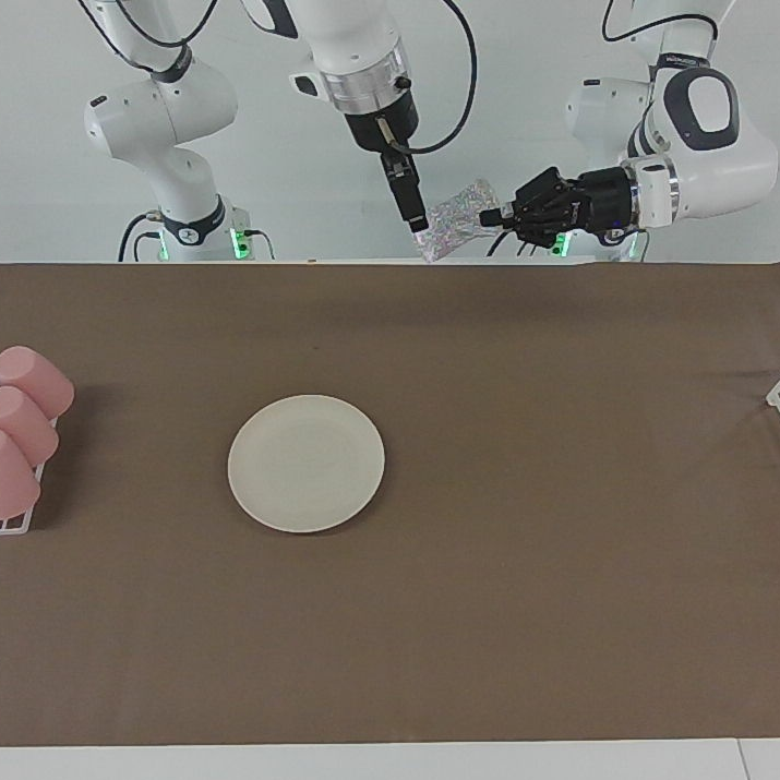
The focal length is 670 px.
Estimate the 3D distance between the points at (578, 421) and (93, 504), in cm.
73.3
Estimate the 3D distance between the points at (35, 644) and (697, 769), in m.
0.81
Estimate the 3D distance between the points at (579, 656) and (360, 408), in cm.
46.3
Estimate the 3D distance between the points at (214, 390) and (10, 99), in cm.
108.6
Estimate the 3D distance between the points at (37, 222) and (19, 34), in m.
0.55
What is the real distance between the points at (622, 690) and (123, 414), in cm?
81.0
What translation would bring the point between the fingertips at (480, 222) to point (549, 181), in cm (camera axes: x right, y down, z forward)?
7.3, -3.2, -5.8
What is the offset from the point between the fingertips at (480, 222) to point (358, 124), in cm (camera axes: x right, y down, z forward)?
-14.3, -6.3, -14.5
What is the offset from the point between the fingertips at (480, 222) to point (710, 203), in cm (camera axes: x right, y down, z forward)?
27.2, -1.3, -3.5
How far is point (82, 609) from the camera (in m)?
0.87
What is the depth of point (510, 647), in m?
0.85
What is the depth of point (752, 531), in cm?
94.8
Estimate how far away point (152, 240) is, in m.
1.37
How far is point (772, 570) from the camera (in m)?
0.92
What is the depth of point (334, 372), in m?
1.10
